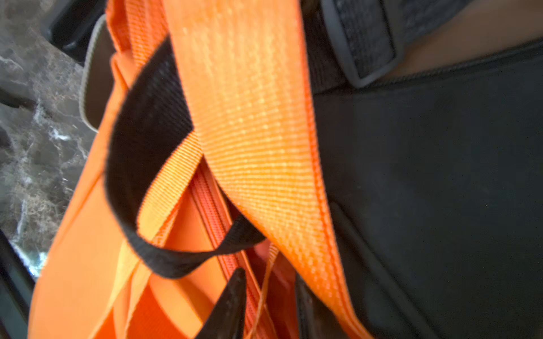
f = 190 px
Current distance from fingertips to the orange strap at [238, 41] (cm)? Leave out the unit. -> 9.4
